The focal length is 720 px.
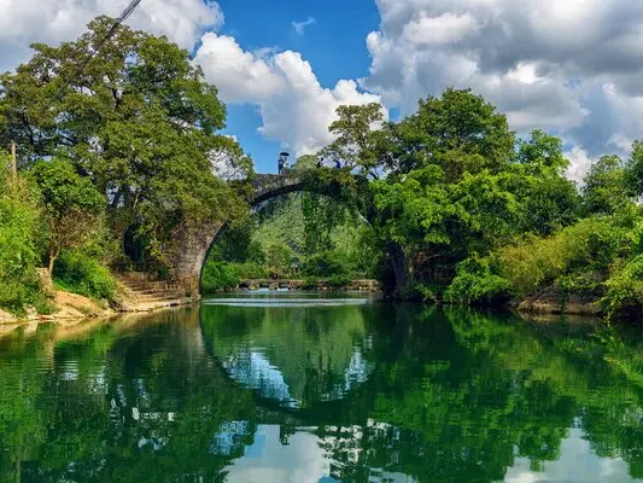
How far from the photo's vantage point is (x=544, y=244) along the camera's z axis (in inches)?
1006

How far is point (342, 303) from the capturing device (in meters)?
33.6

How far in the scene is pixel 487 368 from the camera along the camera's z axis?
11425 mm

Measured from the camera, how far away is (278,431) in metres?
7.29

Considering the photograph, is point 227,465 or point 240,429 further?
point 240,429

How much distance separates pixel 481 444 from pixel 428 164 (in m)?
25.7

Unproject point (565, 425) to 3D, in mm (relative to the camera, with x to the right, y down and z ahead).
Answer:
(2534, 1913, 7490)

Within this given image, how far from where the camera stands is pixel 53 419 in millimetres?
7566

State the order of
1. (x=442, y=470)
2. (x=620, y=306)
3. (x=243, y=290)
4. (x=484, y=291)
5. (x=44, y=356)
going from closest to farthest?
1. (x=442, y=470)
2. (x=44, y=356)
3. (x=620, y=306)
4. (x=484, y=291)
5. (x=243, y=290)

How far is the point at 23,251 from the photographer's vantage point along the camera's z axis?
59.3ft

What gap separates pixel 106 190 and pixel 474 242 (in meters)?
15.0

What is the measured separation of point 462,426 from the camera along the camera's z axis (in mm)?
7371

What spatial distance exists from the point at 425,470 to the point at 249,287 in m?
55.2

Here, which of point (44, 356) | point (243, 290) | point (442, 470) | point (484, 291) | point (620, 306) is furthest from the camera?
point (243, 290)

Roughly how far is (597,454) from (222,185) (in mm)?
24532

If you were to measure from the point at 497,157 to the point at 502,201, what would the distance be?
460cm

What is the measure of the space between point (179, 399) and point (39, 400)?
65.3 inches

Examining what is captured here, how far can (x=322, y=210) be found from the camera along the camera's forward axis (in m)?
37.2

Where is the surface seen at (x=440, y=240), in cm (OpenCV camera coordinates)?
(495, -3, 2982)

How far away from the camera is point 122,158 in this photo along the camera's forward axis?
2585cm

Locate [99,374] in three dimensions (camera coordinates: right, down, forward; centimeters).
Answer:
(-326, 196, 1049)

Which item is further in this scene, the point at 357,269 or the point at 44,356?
the point at 357,269
